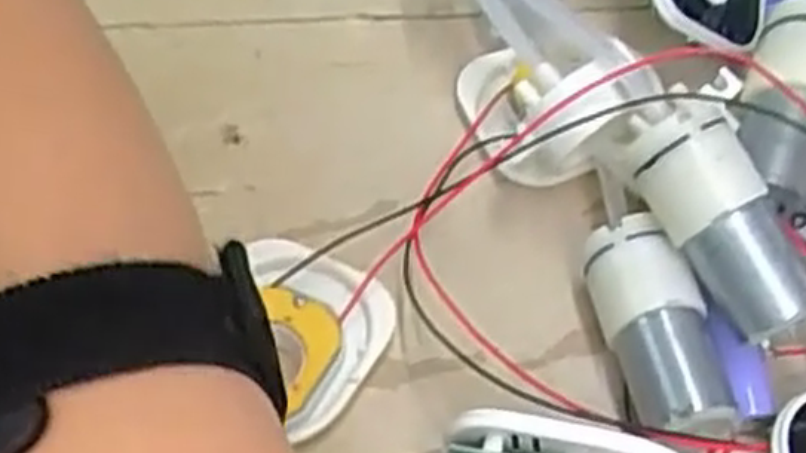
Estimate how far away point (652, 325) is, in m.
0.270
